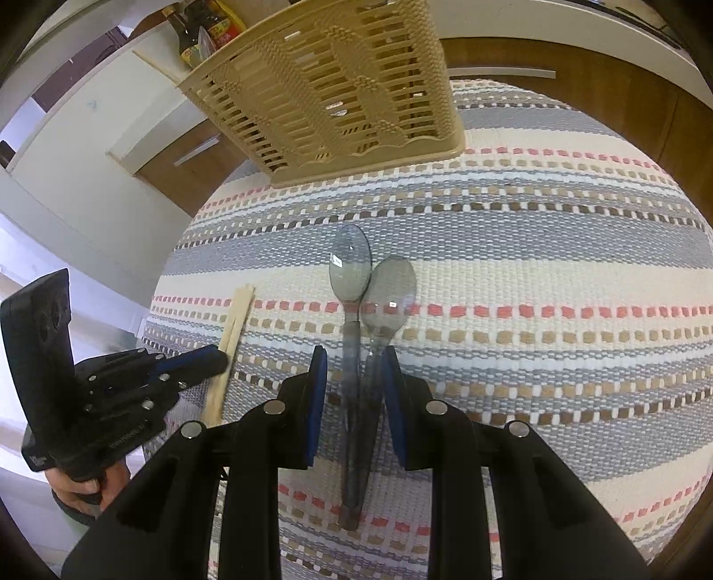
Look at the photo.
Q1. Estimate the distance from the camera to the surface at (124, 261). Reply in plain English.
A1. The camera is 43.6 centimeters from the surface at (124, 261).

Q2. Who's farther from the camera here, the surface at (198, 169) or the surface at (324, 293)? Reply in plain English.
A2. Probably the surface at (198, 169).

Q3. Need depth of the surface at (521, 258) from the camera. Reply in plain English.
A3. Depth: 13.7 centimeters.

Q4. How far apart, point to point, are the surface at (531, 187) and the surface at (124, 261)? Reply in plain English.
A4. I get 68.8 centimeters.

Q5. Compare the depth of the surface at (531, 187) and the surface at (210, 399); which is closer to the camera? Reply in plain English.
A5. The surface at (531, 187), I think.

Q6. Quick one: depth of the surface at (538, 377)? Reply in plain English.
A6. Approximately 11.1 centimeters.

